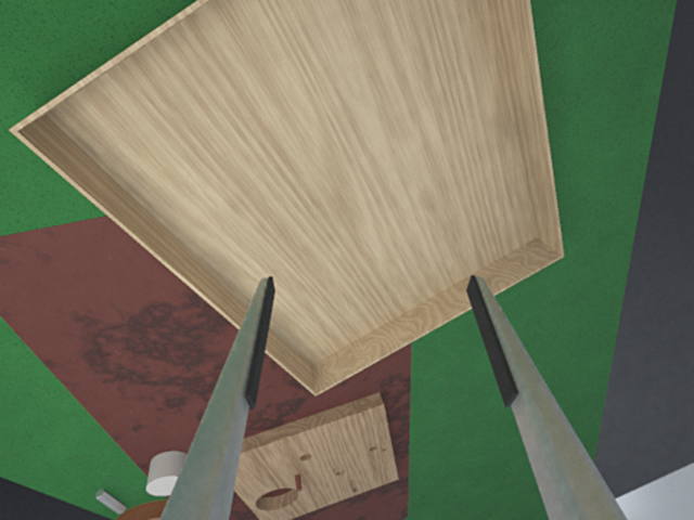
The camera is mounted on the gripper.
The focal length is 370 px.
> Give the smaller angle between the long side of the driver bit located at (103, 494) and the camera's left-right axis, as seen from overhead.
About 81 deg.
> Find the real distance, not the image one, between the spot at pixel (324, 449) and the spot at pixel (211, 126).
About 35.1 cm.
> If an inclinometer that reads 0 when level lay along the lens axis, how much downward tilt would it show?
About 52 deg.
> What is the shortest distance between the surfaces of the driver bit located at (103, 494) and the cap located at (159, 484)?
About 5.2 cm.
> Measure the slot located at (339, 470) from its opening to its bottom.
About 0.4 cm.
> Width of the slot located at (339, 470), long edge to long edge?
About 1.1 cm.
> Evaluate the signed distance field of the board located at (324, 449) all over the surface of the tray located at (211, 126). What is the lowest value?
About 7.7 cm.
